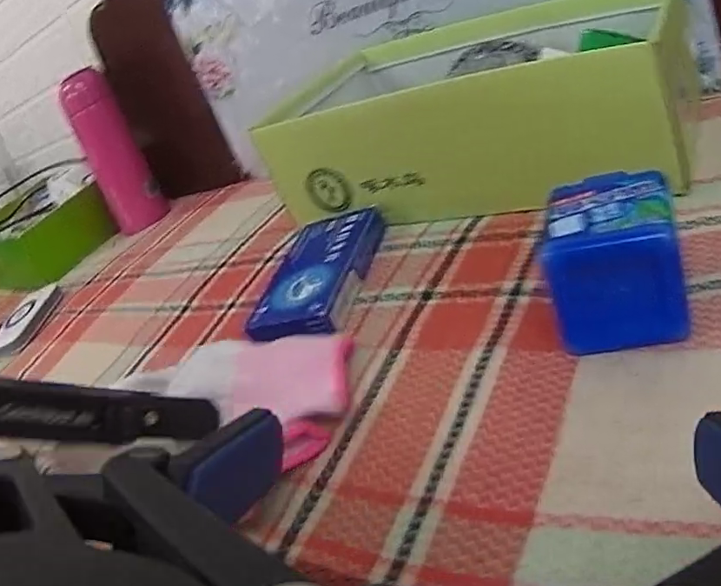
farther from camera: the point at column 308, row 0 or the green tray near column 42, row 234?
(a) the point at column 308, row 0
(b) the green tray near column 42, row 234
b

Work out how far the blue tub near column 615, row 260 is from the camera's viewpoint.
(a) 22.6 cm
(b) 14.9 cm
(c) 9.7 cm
a

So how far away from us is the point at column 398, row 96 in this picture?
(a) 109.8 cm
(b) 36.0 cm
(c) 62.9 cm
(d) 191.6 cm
b

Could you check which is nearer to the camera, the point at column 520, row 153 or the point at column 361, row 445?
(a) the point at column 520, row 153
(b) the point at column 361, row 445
b

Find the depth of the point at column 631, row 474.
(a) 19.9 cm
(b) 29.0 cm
a

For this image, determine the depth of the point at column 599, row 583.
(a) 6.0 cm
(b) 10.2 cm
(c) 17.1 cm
c

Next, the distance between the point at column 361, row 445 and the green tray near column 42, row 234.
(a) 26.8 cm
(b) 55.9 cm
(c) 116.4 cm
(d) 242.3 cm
b

